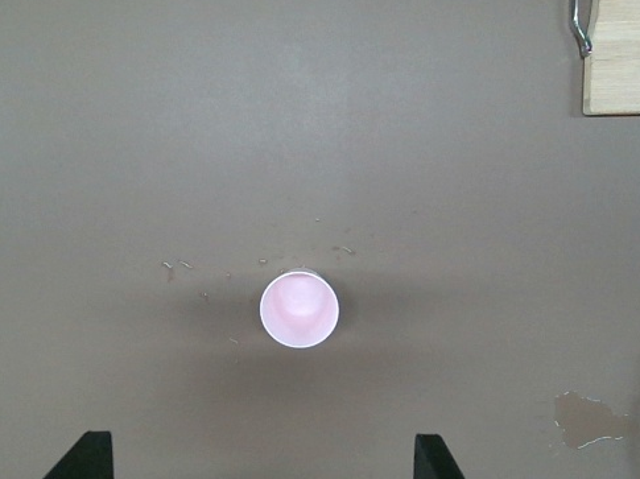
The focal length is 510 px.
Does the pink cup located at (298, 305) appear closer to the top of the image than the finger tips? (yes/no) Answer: Yes.
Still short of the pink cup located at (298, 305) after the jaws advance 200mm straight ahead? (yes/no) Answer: Yes.
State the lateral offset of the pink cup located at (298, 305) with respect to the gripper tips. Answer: Right by 1.0cm.
